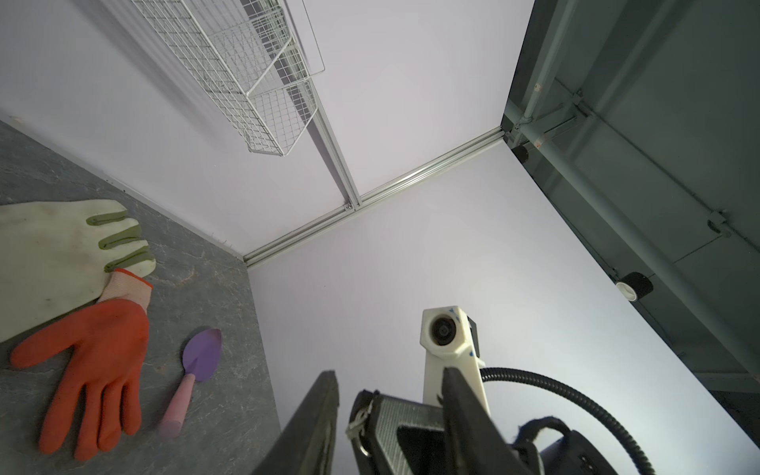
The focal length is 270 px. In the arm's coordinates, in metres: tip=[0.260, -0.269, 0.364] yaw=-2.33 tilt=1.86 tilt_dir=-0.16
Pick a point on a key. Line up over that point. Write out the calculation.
Key: pixel (365, 451)
Where the gripper would land: below the image
Gap right in the image ≈ 0.021 m
Gap up in the image ≈ 0.017 m
Image right, in the arm's axes = (cos(yaw), sin(yaw)) = (cos(-2.33), sin(-2.33)) = (-0.688, -0.725)
Image up, in the arm's axes = (-sin(yaw), cos(yaw)) = (0.725, -0.688)
Move = gap right × image right + gap up × image up = 0.021 × (-0.688, -0.725) + 0.017 × (0.725, -0.688) = (-0.002, -0.027) m
Goal = tip + move = (0.260, -0.269) + (-0.002, -0.027) = (0.258, -0.296) m
Distance to move = √((-0.002)² + (-0.027)²) = 0.027 m
Lined up before the move (within 0.02 m)? 0.027 ≥ 0.02, so no
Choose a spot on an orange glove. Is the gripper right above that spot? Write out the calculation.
Orange glove: pixel (94, 357)
Where the gripper would land: below the image
Gap right in the image ≈ -0.123 m
Gap up in the image ≈ 0.237 m
Image right, in the arm's axes = (cos(yaw), sin(yaw)) = (cos(-2.33), sin(-2.33)) = (-0.688, -0.725)
Image up, in the arm's axes = (-sin(yaw), cos(yaw)) = (0.725, -0.688)
Move = gap right × image right + gap up × image up = -0.123 × (-0.688, -0.725) + 0.237 × (0.725, -0.688) = (0.256, -0.074) m
Goal = tip + move = (0.260, -0.269) + (0.256, -0.074) = (0.516, -0.343) m
Distance to move = √(0.256² + (-0.074)²) = 0.266 m
Lined up (within 0.02 m)? 0.266 ≥ 0.02, so no
